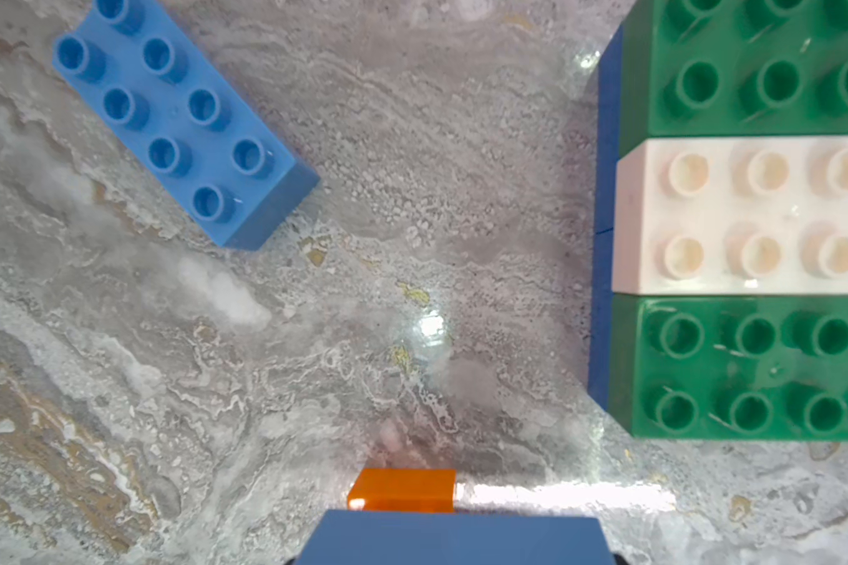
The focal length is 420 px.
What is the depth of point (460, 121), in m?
0.13
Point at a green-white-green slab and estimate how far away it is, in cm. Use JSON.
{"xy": [783, 208], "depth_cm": 9.1}
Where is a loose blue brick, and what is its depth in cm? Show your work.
Location: (178, 108)
Opposite edges: (136, 156), (222, 77)
Apparent size = √((222 − 136)² + (156 − 77)²) = 117 px
Physical size ≈ 3.1 cm
Distance from the camera = focal length × physical size ÷ apparent size = 420 × 3.1 ÷ 117 = 11.1 cm
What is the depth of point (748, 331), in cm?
9.4
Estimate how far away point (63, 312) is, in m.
0.14
